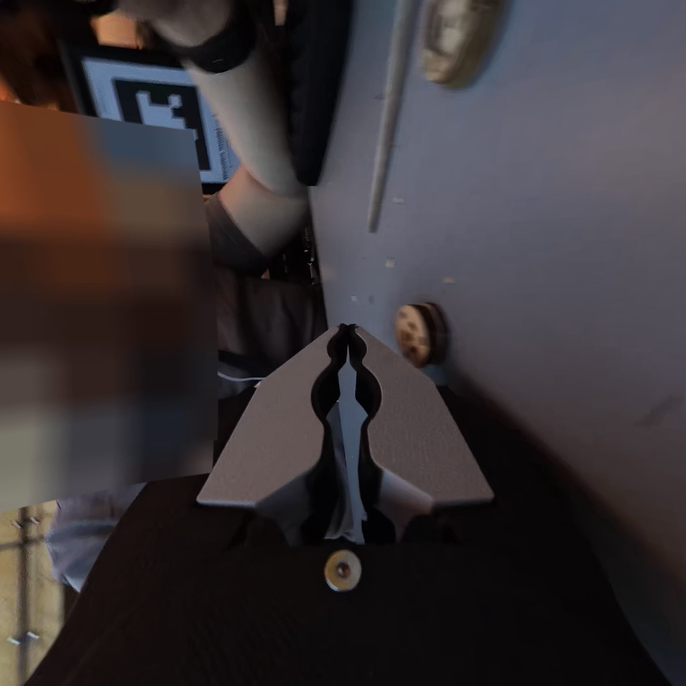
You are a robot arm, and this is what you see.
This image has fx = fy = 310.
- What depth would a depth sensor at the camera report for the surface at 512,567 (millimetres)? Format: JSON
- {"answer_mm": 51}
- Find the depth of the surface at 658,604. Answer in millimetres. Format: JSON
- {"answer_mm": 60}
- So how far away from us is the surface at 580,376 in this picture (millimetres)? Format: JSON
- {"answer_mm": 72}
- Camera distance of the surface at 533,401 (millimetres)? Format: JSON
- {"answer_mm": 86}
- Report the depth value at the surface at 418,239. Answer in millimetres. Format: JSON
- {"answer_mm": 138}
